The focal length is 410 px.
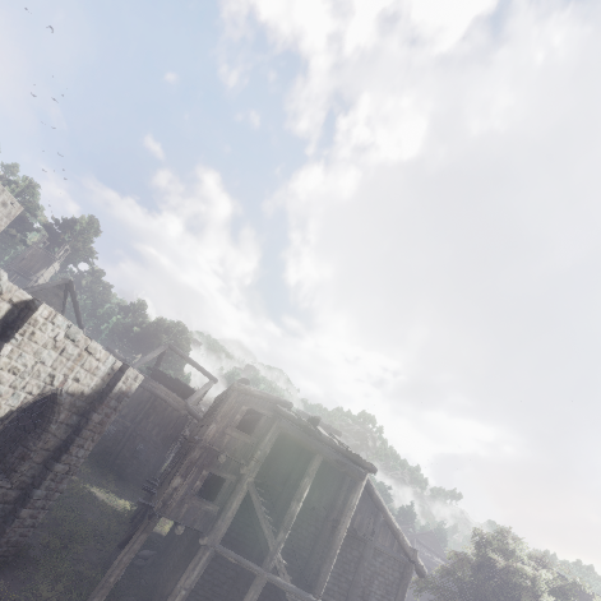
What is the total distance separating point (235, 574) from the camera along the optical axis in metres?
16.1

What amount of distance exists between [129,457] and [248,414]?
9629 millimetres

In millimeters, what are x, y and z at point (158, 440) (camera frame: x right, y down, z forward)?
(-9446, 9665, 27432)

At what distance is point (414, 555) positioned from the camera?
18.4 m

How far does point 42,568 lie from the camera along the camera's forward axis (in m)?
14.5

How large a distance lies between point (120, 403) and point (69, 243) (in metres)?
56.1

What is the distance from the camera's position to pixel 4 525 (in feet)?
44.4

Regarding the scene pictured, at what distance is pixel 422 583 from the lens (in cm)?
2560

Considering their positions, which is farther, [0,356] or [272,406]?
[272,406]

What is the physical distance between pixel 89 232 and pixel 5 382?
6088 cm

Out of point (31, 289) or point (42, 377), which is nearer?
point (42, 377)

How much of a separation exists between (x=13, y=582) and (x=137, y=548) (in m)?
3.81

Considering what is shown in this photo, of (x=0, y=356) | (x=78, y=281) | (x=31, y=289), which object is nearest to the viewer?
(x=0, y=356)

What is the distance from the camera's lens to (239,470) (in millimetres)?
15489

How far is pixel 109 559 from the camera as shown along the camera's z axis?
17229mm

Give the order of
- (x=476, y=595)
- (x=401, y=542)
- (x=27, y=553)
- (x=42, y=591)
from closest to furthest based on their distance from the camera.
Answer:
(x=42, y=591) < (x=27, y=553) < (x=401, y=542) < (x=476, y=595)

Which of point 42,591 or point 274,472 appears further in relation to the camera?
point 274,472

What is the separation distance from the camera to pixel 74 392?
14.4 meters

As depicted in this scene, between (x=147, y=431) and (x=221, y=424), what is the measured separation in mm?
14044

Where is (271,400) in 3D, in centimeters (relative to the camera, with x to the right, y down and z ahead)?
(-117, 428, 1685)

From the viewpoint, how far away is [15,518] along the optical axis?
44.6 feet

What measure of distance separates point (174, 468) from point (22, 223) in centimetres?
5819

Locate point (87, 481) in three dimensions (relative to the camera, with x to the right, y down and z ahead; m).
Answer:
(-11.85, 10.32, 22.84)
